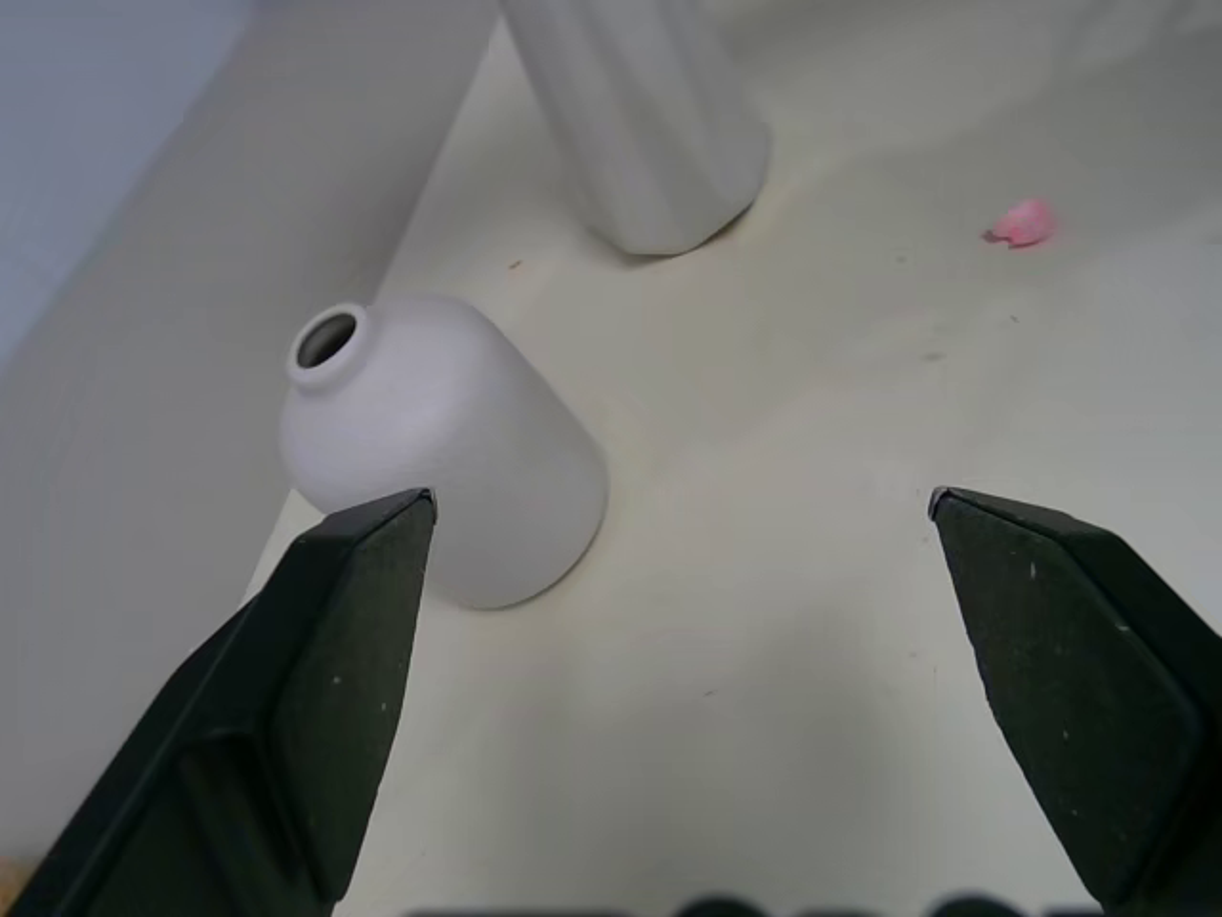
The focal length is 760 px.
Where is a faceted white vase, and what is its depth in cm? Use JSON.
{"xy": [409, 396], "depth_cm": 19.1}
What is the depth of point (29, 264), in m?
0.599
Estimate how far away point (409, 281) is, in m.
0.382
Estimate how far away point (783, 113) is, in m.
0.320
